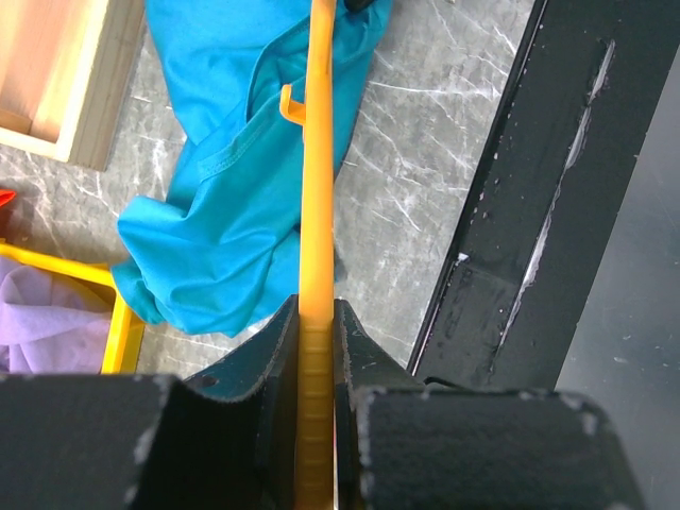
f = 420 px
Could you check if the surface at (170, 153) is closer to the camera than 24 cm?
No.
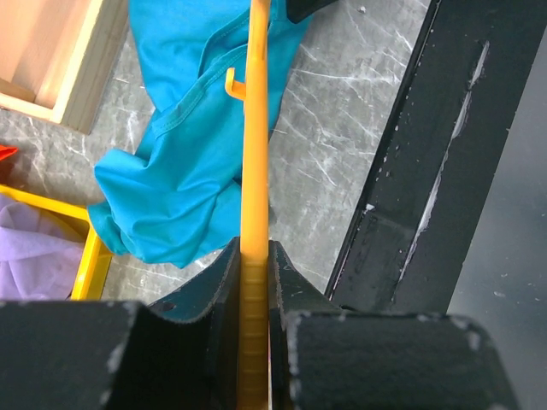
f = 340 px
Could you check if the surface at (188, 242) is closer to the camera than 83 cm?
Yes.
